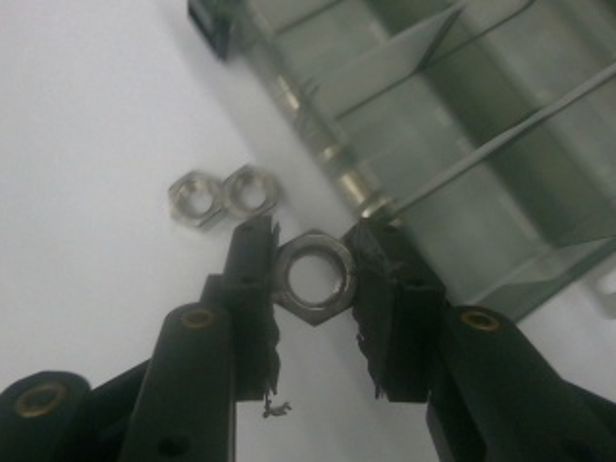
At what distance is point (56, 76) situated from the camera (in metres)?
0.17

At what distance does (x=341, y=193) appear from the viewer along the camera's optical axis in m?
0.17

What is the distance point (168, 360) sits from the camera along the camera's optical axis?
0.06m

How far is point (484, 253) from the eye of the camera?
0.18 meters

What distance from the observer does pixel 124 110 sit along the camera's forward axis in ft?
0.57

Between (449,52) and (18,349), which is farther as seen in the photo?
(449,52)

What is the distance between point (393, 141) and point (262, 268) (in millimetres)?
120

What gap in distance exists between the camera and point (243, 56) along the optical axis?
18.4 cm

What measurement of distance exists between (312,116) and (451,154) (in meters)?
0.07

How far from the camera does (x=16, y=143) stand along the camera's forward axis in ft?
0.55

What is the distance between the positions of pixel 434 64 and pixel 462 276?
0.310ft

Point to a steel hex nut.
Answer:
(312, 278)

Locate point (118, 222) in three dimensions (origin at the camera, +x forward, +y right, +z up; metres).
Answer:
(0.165, -0.077, 0.004)

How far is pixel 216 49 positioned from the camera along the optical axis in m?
0.17

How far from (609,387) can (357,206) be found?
0.12 metres

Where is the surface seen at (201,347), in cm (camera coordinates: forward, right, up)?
(6.3, -1.6, -1.8)

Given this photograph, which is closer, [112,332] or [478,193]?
[112,332]

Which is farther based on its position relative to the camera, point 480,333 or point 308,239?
point 308,239
